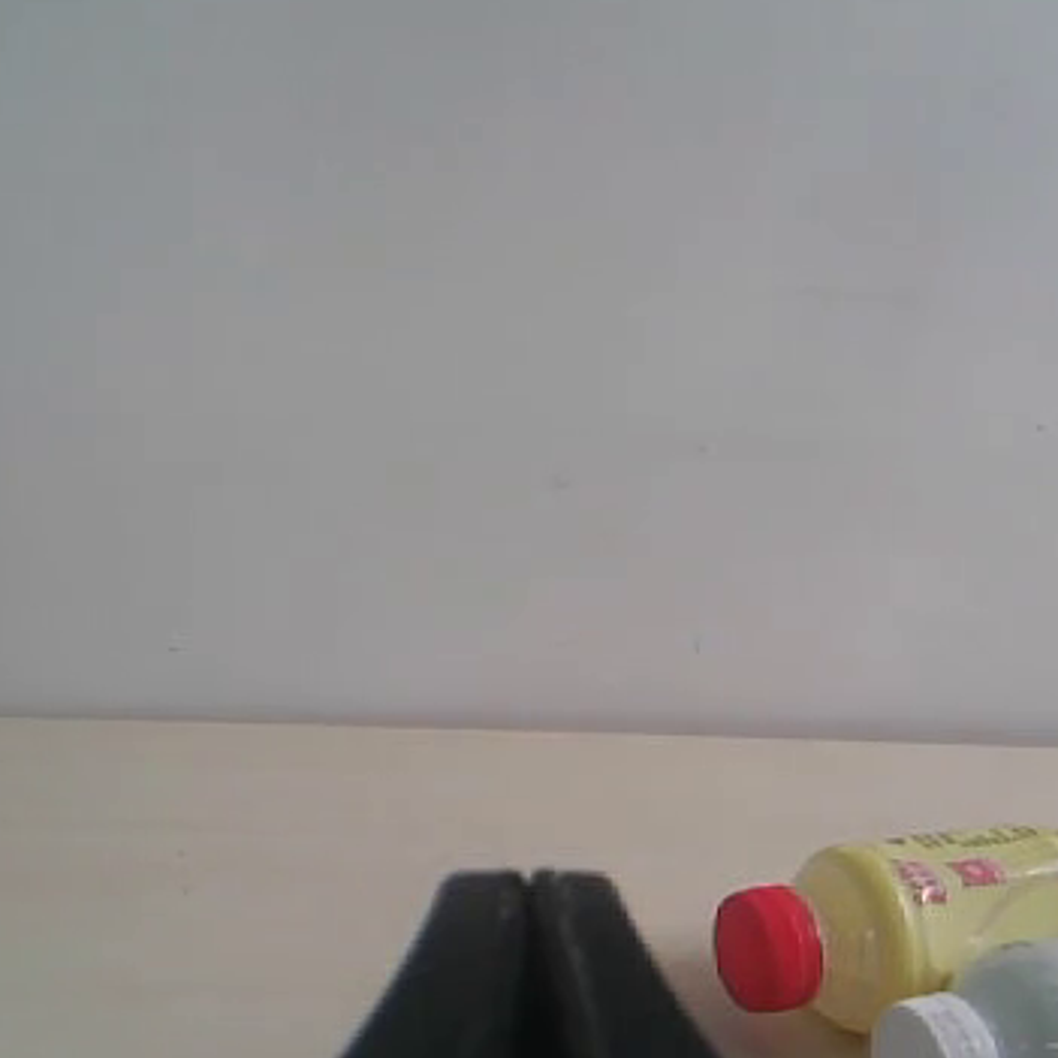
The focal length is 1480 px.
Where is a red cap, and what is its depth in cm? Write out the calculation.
Pixel: (767, 947)
Edge pixels: (768, 887), (768, 1011)
Size in pixels = 1011 − 887 = 124 px
Actual size ≈ 4.0 cm
Distance from the camera = focal length × actual size / size in pixels = 1480 × 4.0 / 124 = 47.7 cm
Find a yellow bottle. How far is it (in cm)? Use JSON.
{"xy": [875, 926], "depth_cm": 48.9}
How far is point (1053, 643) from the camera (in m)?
0.768
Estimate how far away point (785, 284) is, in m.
0.677
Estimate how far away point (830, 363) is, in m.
0.694
